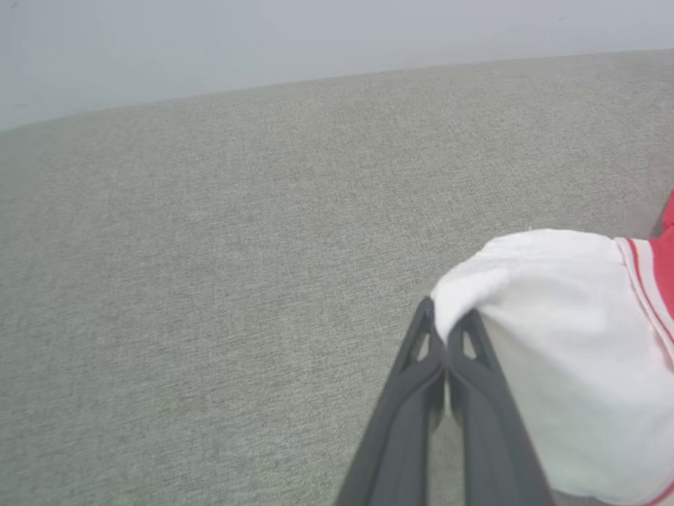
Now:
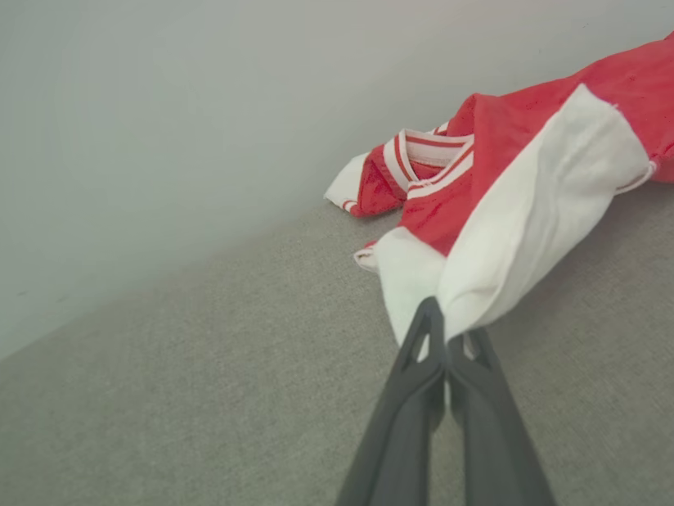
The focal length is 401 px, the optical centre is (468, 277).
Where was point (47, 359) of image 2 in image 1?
[45, 126]
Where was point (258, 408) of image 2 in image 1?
[206, 168]
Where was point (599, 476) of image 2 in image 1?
[421, 234]
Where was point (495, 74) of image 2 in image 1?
[474, 26]
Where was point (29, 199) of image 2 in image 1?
[49, 18]
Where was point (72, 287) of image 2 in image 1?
[62, 111]
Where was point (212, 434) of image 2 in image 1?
[169, 176]
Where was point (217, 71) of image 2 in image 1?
out of view
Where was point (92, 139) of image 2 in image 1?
out of view
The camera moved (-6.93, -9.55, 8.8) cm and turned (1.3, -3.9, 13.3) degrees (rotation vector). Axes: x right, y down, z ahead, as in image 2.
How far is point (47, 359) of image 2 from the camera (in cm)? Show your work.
Match in image 1: (45, 126)
Lens distortion: too large to triangulate
Estimated depth ≈ 26.6 cm
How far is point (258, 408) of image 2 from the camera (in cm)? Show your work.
Match in image 1: (206, 168)
Lens distortion: small
Without the rotation = (206, 168) rotated by (-1.3, 3.9, -13.3) degrees = (228, 239)
Parallax in y = 239 - 408 = -169 px
Pixels from centre = 239 - 277 = -38 px
Depth = (focal length · move down - pixels from centre · move ahead) / parallax = (401 · (-9.55) - (-38) · 8.8) / (-169) = (-3829.55 - (-334.4)) / (-169) = -3495.15 / (-169) = 20.7 cm
